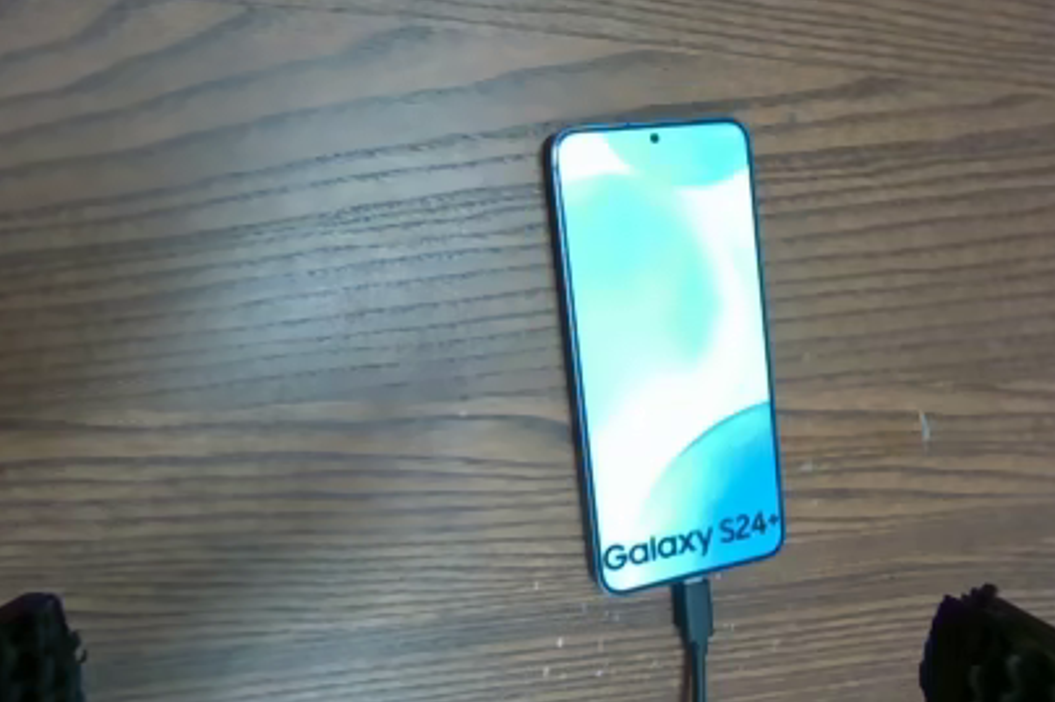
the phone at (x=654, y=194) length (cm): 15.4
